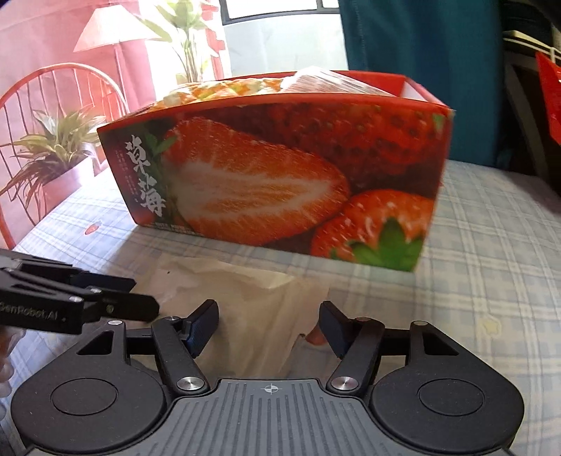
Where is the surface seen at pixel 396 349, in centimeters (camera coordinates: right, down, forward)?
(4.7, 3.8, 8.2)

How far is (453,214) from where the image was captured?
0.230 m

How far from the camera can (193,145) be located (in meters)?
0.181

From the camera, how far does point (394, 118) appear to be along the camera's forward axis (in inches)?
4.65

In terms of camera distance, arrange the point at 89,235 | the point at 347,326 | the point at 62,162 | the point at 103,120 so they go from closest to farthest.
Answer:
the point at 347,326, the point at 89,235, the point at 62,162, the point at 103,120

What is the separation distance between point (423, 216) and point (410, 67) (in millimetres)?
325

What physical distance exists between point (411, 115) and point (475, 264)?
0.149 meters

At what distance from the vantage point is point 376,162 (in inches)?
5.50

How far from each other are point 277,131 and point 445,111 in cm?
10.1

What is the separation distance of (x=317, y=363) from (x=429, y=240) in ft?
0.501

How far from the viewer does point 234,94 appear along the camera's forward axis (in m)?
0.240

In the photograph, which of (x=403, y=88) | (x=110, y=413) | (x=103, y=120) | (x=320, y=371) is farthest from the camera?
(x=103, y=120)

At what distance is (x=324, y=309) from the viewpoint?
0.117 meters

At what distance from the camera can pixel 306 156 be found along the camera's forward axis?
156 mm

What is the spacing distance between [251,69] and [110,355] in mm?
2051

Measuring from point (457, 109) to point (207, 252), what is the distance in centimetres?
43.0

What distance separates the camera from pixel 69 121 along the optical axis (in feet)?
1.323

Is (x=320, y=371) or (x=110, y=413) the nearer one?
(x=110, y=413)

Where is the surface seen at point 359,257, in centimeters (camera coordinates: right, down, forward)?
(7.0, 1.0, 19.4)

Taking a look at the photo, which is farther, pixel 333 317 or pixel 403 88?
pixel 403 88

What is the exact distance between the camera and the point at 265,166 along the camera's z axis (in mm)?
172

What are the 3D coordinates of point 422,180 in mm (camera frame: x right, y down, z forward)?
(93, -39, 134)

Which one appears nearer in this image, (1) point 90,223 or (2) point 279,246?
(2) point 279,246
